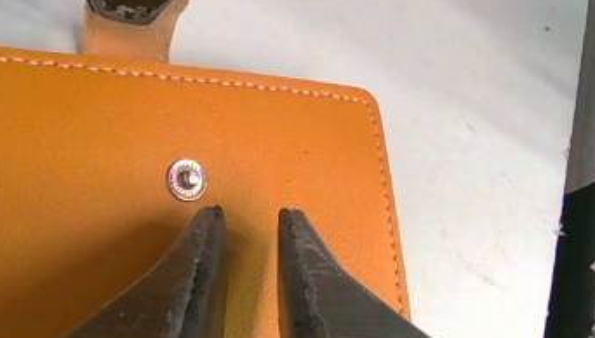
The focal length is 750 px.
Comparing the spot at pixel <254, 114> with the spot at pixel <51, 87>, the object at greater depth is the spot at pixel <254, 114>.
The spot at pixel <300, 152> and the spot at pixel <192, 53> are 0.045 metres apart.
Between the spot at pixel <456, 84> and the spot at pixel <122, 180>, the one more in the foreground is the spot at pixel <122, 180>.
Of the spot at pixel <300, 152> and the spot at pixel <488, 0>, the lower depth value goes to the spot at pixel <300, 152>.
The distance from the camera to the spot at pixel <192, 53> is 0.191 metres.
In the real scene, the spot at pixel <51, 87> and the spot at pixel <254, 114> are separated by 0.044 metres, point to point.
